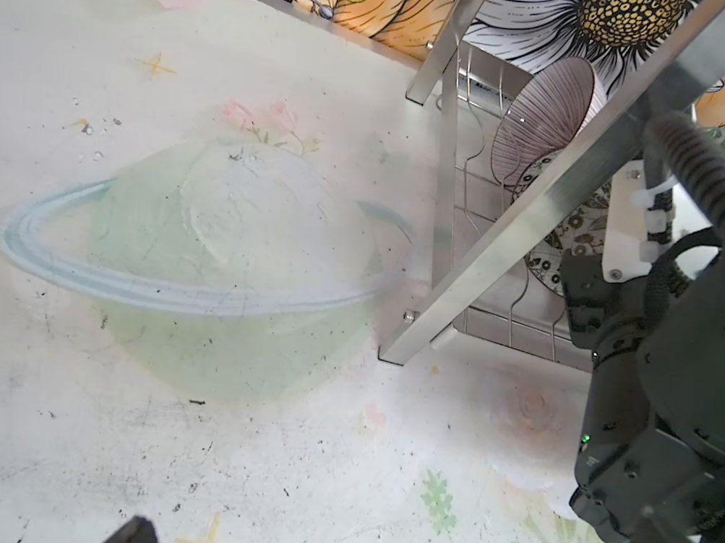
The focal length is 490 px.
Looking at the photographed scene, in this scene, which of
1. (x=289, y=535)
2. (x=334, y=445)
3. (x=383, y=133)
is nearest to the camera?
(x=289, y=535)

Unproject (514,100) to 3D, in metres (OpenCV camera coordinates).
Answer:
(0.146, -0.153, 0.454)

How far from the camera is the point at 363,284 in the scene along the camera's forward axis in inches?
14.61

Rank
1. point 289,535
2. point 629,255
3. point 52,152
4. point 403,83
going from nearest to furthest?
point 629,255
point 289,535
point 52,152
point 403,83

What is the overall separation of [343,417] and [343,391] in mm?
17

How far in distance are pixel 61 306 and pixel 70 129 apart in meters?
0.12

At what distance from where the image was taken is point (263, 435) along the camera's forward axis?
298 mm

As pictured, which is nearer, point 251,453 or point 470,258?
point 470,258

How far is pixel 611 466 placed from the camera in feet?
0.63

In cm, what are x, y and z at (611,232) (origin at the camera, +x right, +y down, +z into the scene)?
(12.0, -1.7, 22.6)

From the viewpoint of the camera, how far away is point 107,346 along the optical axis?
29.2cm

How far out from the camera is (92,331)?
0.963ft

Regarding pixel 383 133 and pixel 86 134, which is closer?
pixel 86 134

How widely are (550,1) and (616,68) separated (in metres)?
0.12

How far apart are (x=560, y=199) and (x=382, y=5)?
0.39 meters

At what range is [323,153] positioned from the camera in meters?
0.42

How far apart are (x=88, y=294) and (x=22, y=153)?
0.10 meters

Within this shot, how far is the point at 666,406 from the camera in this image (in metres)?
0.16

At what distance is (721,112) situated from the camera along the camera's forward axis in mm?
565

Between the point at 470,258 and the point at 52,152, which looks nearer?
the point at 470,258

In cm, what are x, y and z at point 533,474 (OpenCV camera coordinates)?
(12.6, 13.8, 34.6)

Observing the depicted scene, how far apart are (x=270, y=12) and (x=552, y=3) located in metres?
0.28

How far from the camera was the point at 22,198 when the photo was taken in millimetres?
315
